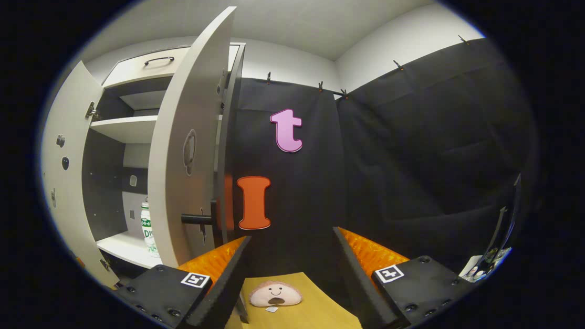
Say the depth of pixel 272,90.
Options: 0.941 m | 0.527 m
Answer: 0.941 m
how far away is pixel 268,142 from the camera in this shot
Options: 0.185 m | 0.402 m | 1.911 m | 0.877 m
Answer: 0.877 m
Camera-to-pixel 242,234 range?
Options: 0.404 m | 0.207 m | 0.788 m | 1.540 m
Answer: 0.788 m
